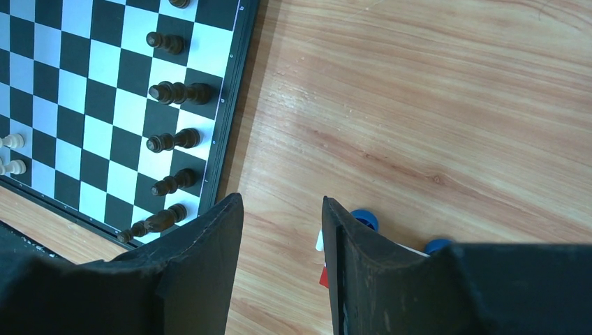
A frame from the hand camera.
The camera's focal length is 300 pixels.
How far forward is the board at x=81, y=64, measured from the fingertips along where the gripper points?
(1) 171 millimetres (2) 88 millimetres (3) 334 millimetres (4) 45 millimetres
-> 1
Measure the sideways offset of the board from the jaws.
(1) right 195 millimetres (2) left 195 millimetres
-> 2
